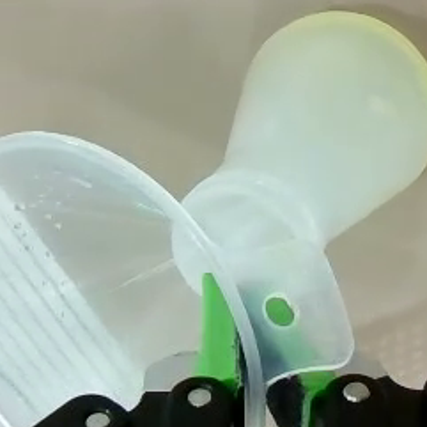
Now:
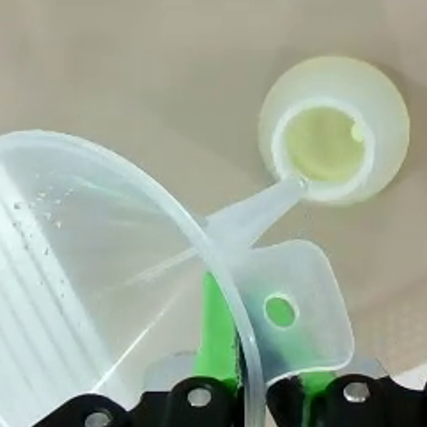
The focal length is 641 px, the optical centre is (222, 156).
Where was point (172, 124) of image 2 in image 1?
[145, 107]
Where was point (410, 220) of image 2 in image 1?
out of view
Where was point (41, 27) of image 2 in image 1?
out of view
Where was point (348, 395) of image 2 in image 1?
on the gripper
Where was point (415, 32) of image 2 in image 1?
out of view
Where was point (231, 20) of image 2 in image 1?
out of view
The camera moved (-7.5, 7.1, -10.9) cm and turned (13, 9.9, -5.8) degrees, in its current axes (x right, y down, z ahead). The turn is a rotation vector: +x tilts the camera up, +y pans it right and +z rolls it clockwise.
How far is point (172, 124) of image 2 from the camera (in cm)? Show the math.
In image 1: (145, 107)
Lens distortion: small
With the camera's turn undone = (145, 107) rotated by (-13, -9.9, 5.8) degrees = (26, 241)
Shift in x = 26 - 172 = -146 px
Pixels from centre = 26 - 222 = -196 px
Depth = (focal length * move right - pixels from centre * move ahead) / shift = (641 * (-7.5) - (-196) * (-10.9)) / (-146) = (-4807.5 - 2136.4) / (-146) = -6943.9 / (-146) = 47.6 cm
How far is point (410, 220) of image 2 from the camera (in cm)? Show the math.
In image 1: out of view, so can't triangulate
Depth ~ 44.6 cm
